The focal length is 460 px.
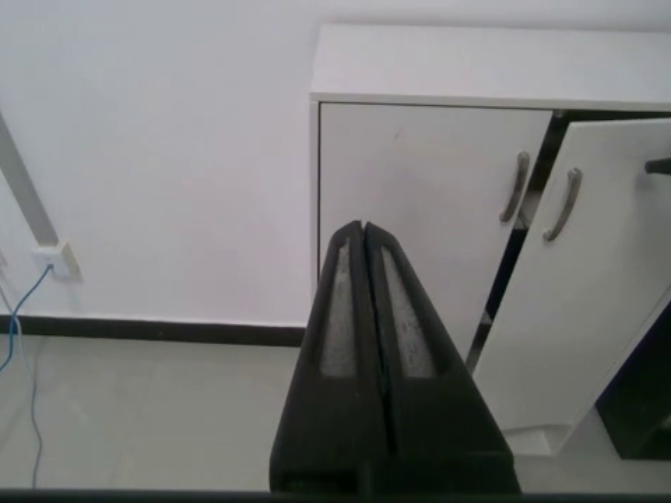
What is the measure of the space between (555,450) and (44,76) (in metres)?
1.28

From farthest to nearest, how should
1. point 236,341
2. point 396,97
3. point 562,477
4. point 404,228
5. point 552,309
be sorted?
point 236,341 > point 562,477 > point 552,309 > point 404,228 > point 396,97

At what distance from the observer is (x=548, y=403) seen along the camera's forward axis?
35.58 inches

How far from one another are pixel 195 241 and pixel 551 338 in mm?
745

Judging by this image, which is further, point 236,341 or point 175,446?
point 236,341

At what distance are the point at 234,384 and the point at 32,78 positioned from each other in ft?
2.59

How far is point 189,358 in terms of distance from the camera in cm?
121.1

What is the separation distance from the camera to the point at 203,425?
42.71 inches

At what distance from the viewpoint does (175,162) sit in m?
0.90

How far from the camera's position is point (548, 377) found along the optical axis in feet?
2.78

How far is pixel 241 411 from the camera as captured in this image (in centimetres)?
111.0

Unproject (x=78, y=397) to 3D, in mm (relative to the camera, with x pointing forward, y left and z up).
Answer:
(1127, 643, -366)

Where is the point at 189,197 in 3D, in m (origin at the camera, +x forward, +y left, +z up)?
(0.953, 0.305, 0.112)

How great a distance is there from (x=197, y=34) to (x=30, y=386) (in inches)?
38.37

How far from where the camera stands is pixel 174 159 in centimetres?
89.7

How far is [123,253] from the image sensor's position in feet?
3.46

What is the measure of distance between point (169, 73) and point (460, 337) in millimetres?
668

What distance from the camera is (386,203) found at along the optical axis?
1.927 feet

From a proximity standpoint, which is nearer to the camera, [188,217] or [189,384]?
[188,217]

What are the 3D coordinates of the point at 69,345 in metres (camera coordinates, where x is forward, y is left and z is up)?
(1.231, 0.728, -0.258)

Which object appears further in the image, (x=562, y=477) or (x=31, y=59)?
(x=562, y=477)

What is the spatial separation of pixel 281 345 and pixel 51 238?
617mm

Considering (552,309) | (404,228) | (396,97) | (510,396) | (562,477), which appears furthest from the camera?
(562,477)
